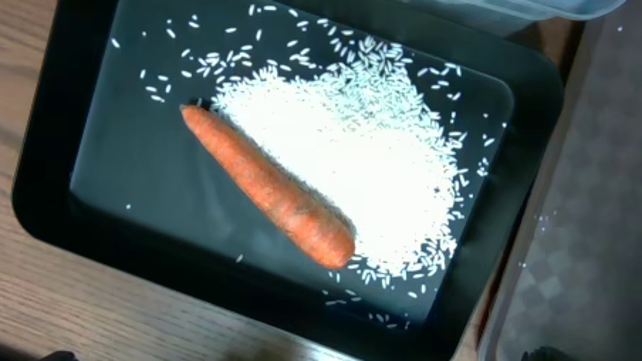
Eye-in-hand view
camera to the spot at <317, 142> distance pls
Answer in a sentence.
The spot at <317, 142> has a depth from the camera of 28.5 centimeters.
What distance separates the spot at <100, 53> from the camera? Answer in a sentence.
In camera coordinates, the spot at <100, 53> has a depth of 28.4 centimeters.
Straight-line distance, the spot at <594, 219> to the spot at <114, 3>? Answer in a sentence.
The straight-line distance between the spot at <594, 219> and the spot at <114, 3> is 31.7 centimeters.
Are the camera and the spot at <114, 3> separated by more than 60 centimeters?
No.
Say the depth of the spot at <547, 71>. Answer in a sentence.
Seen from the camera, the spot at <547, 71> lies at a depth of 25.2 centimeters.
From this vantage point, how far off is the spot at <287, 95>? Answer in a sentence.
The spot at <287, 95> is at a depth of 28.4 centimeters.
